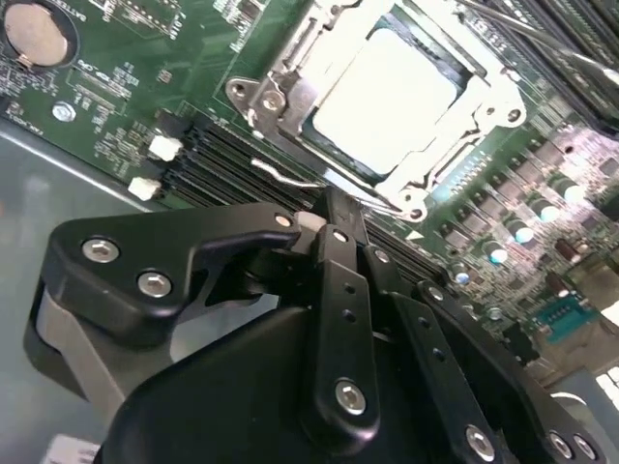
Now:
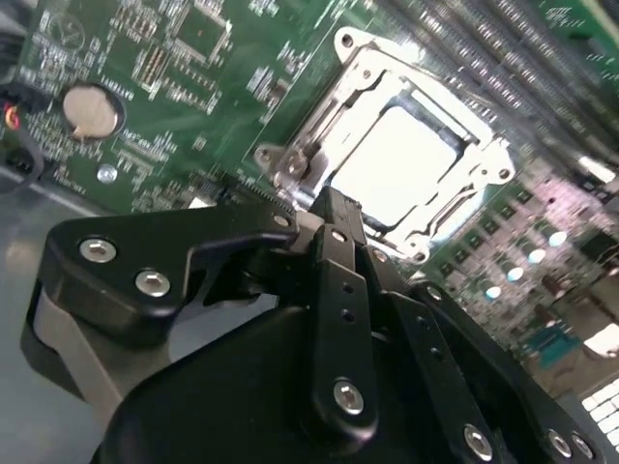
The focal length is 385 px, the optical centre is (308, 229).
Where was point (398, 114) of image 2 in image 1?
[388, 38]
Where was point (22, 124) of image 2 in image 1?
out of view
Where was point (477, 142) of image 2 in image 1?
[483, 75]
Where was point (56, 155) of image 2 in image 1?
[7, 89]
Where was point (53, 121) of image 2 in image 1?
[0, 49]
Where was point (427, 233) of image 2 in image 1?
[425, 186]
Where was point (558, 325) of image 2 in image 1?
[573, 296]
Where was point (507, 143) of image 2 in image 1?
[518, 77]
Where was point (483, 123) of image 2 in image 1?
[490, 51]
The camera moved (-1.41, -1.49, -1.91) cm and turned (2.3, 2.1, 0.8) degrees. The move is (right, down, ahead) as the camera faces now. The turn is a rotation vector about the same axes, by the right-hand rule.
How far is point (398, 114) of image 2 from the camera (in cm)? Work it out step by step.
Same point in image 1: (388, 38)
Lens distortion: small
Corrected for the turn = (388, 38) rotated by (-2.3, -2.1, -0.8) degrees = (370, 57)
Parallax in y = 57 − 114 = -57 px
Pixels from centre = 57 − 229 = -172 px
Depth = (focal length × move down − pixels from centre × move ahead) / parallax = (385 × (-1.49) − (-172) × (-1.91)) / (-57) = (-573.65 − 328.52) / (-57) = -902.17 / (-57) = 15.8 cm
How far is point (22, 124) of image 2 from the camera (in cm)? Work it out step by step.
Same point in image 1: out of view, so can't triangulate
Depth ≈ 14.0 cm
